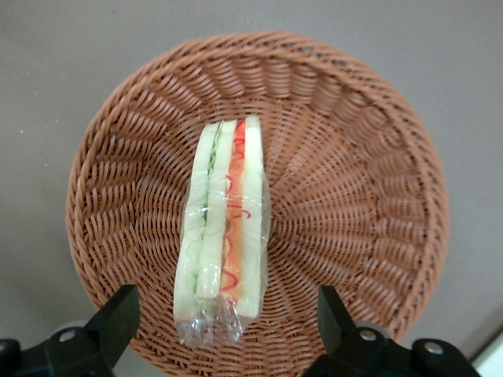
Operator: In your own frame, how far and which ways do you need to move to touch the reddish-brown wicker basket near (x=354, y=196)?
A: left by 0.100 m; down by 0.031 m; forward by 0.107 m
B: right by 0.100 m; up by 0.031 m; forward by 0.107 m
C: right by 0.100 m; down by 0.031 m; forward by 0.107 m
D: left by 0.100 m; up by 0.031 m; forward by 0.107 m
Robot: B: right by 0.100 m; up by 0.031 m; forward by 0.107 m
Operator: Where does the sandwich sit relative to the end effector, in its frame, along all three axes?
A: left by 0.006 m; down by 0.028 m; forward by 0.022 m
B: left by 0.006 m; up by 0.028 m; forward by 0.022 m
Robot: B: left by 0.006 m; up by 0.028 m; forward by 0.022 m
